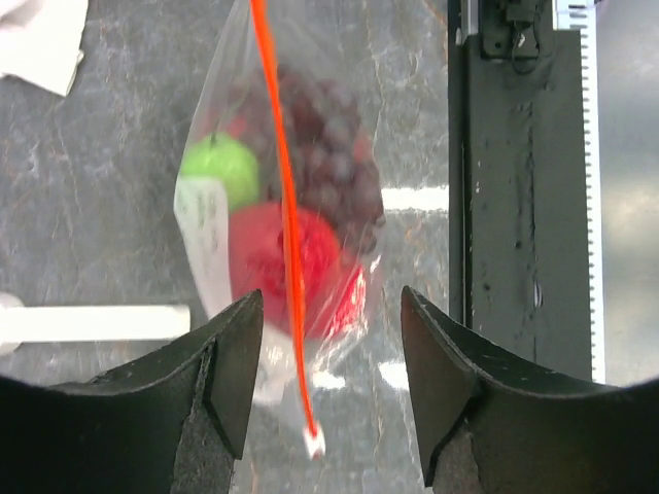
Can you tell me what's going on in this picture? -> A gripper with two dark fingers is positioned over a clear bag of what looks like fruit, with an orange strip running across it, on a speckled grey surface.
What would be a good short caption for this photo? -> Gripper above a bag of fruit
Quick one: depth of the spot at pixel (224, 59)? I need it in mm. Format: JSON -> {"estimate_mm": 394}
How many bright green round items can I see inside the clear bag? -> Just one
